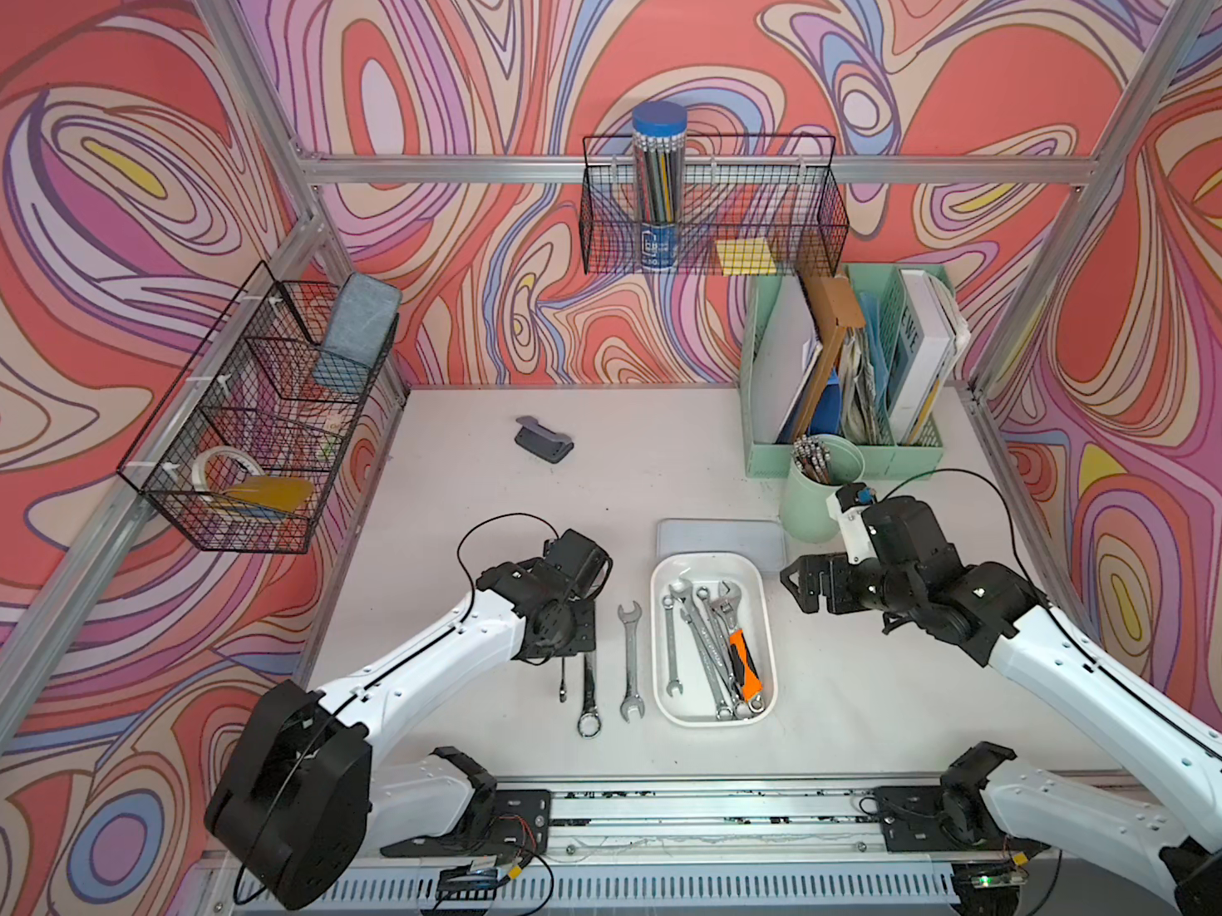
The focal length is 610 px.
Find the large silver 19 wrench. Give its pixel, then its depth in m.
(682, 591), 0.937 m
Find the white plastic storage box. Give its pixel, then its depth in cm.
(756, 577), 89.2 cm
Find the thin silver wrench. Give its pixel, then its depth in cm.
(667, 600), 93.0 cm
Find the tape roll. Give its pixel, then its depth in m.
(198, 471), 0.668 m
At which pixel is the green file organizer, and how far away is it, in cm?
(872, 353), 94.8 cm
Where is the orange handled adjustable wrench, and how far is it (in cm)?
(751, 697), 82.0 cm
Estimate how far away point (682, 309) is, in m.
1.136
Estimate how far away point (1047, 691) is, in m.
0.497
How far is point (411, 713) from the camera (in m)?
0.472
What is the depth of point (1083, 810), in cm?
54.9
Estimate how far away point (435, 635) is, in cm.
51.8
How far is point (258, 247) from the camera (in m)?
0.839
